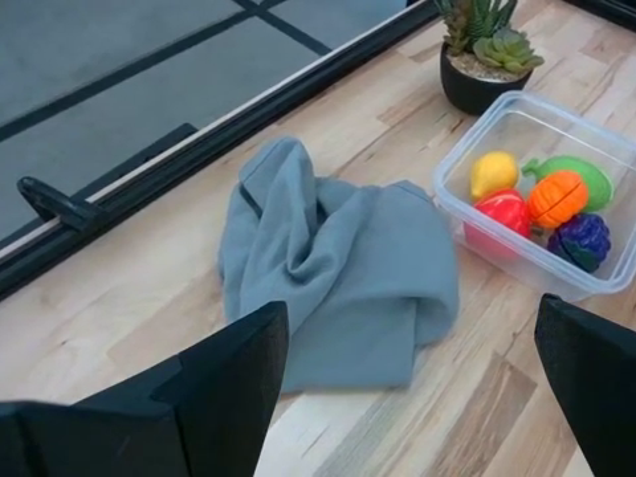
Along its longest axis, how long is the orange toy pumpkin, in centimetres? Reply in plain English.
Estimated 5 centimetres.
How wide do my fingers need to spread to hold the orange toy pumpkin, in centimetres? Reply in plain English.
Something like 4 centimetres.
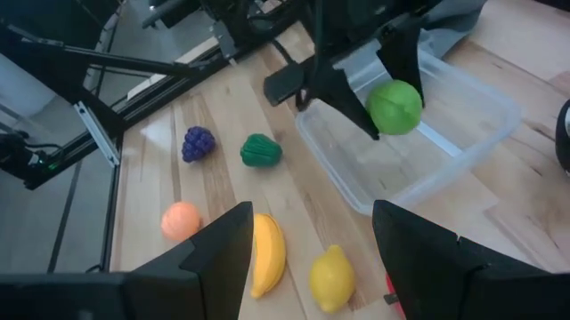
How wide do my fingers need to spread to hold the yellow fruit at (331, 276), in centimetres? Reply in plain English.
Something like 4 centimetres.
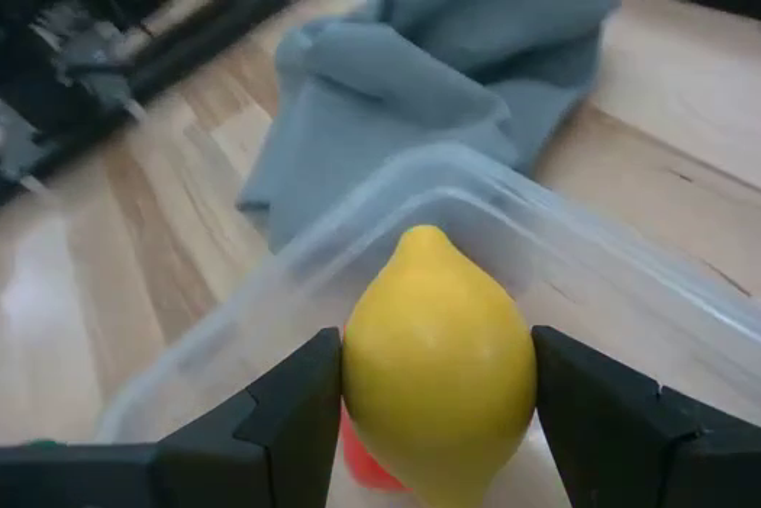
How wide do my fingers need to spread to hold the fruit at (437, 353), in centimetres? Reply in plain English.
Something like 4 centimetres.
